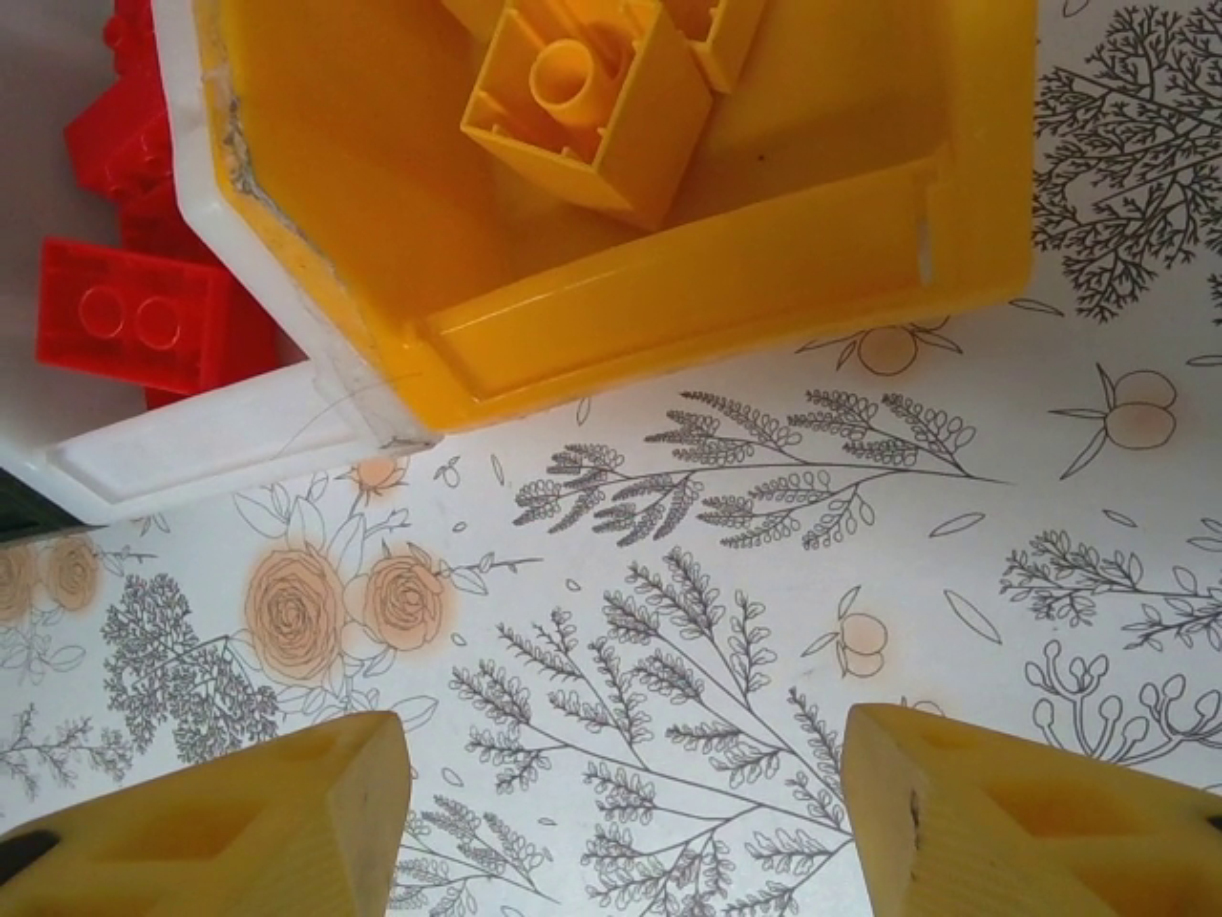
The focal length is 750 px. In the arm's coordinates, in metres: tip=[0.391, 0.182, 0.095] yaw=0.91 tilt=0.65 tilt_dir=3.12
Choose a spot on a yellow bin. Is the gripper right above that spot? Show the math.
Yellow bin: pixel (726, 287)
Spot straight below the gripper: (770, 637)
Offset right in the image ≈ 0.004 m
Offset up in the image ≈ 0.068 m
Image right, in the arm's axes = (cos(yaw), sin(yaw)) = (cos(0.91), sin(0.91)) = (0.614, 0.790)
Image up, in the arm's axes = (-sin(yaw), cos(yaw)) = (-0.790, 0.614)
Move = offset right × image right + offset up × image up = 0.004 × (0.614, 0.790) + 0.068 × (-0.790, 0.614) = (-0.051, 0.045) m
New position = tip + move = (0.391, 0.182) + (-0.051, 0.045) = (0.340, 0.227) m
Length of the move = √((-0.051)² + 0.045²) = 0.068 m
Lined up (within 0.02 m)? 0.068 ≥ 0.02, so no
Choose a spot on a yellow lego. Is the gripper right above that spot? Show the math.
Yellow lego: pixel (575, 98)
Spot straight below the gripper: (770, 637)
Offset right in the image ≈ -0.020 m
Offset up in the image ≈ 0.104 m
Image right, in the arm's axes = (cos(yaw), sin(yaw)) = (cos(0.91), sin(0.91)) = (0.614, 0.790)
Image up, in the arm's axes = (-sin(yaw), cos(yaw)) = (-0.790, 0.614)
Move = offset right × image right + offset up × image up = -0.020 × (0.614, 0.790) + 0.104 × (-0.790, 0.614) = (-0.094, 0.048) m
New position = tip + move = (0.391, 0.182) + (-0.094, 0.048) = (0.297, 0.230) m
Length of the move = √((-0.094)² + 0.048²) = 0.106 m
Lined up (within 0.02 m)? 0.106 ≥ 0.02, so no
